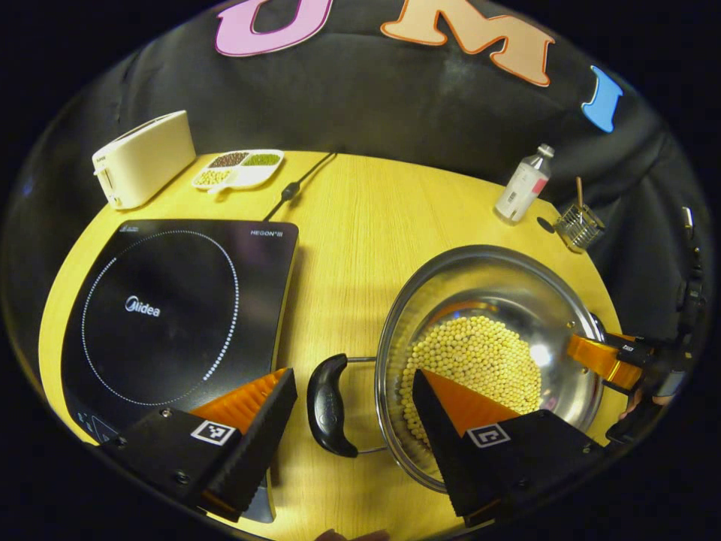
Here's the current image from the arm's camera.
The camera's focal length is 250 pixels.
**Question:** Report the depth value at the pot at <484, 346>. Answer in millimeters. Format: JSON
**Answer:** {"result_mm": 202}

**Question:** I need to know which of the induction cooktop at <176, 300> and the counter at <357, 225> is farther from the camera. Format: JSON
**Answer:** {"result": "counter"}

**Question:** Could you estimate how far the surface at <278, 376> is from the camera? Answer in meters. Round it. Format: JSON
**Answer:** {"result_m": 0.12}

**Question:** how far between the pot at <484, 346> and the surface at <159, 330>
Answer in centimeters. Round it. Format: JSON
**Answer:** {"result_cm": 29}

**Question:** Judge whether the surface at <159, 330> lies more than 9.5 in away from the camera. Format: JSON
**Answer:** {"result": false}

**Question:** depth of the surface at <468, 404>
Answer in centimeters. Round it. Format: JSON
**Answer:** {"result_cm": 9}

